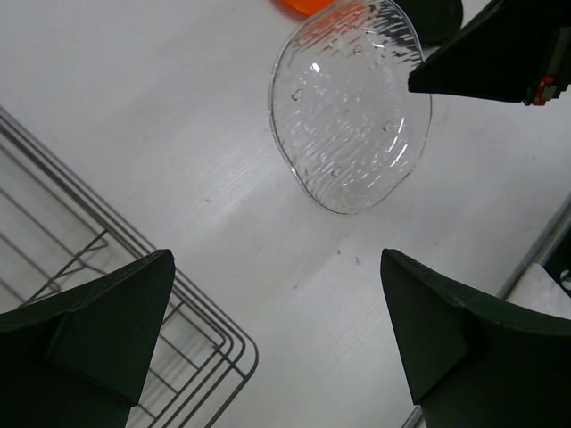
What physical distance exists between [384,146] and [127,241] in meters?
0.29

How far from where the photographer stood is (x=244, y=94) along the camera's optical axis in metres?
0.44

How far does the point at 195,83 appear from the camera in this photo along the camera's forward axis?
0.43 m

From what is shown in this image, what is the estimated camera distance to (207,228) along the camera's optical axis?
1.329 feet

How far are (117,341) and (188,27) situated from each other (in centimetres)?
44.3

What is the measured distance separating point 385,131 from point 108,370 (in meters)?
0.24

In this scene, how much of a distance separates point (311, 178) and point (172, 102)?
0.853 ft

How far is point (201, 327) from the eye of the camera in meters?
0.39

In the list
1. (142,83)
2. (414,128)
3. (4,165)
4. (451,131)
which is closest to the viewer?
(414,128)

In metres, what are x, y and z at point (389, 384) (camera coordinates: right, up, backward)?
(0.125, -0.205, -0.429)

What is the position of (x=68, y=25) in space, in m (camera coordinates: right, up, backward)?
(-0.256, 0.226, -0.403)

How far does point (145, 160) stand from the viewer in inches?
15.75

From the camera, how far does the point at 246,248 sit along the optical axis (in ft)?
1.35

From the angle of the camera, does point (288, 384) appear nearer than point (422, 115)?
No

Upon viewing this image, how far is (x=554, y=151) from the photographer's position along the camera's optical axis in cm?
55.5

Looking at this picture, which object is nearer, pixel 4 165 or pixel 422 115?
pixel 422 115

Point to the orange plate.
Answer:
[307,7]

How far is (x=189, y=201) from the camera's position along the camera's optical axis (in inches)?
15.94
